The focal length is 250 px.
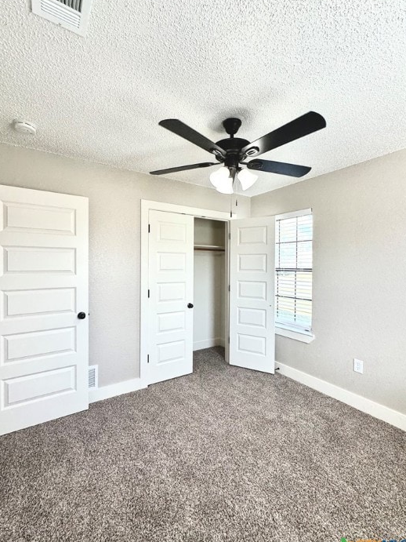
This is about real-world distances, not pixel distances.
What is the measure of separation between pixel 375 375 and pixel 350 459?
94cm

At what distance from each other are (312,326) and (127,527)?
8.60 ft

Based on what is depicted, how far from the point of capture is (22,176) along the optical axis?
2.33 metres

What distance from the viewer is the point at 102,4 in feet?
3.41

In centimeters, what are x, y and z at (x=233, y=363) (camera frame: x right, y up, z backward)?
(45, -135, -376)

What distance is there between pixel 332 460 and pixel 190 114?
2.82m

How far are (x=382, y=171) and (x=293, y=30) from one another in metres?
1.93

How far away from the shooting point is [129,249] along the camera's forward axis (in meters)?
2.96

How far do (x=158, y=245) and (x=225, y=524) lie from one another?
2537 mm

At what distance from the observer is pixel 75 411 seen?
8.36ft

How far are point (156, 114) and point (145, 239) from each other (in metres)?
1.47

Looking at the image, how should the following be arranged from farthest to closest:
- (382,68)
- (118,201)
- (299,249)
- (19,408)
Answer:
(299,249), (118,201), (19,408), (382,68)

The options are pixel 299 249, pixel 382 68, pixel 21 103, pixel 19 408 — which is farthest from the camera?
pixel 299 249

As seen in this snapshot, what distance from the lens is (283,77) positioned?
4.86ft

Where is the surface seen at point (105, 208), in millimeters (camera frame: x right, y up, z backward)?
(-1095, 707, -2784)

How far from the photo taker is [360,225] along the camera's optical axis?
273 cm

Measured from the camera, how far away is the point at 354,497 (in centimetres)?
169

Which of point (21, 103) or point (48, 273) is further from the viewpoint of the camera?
point (48, 273)

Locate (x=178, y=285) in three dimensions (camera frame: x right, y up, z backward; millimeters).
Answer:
(-332, -180, -3357)

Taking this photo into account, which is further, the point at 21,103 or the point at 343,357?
the point at 343,357

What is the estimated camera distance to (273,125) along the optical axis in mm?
2016

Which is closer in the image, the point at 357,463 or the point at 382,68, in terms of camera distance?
the point at 382,68

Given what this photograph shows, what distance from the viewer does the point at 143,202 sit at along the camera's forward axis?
3.02 meters
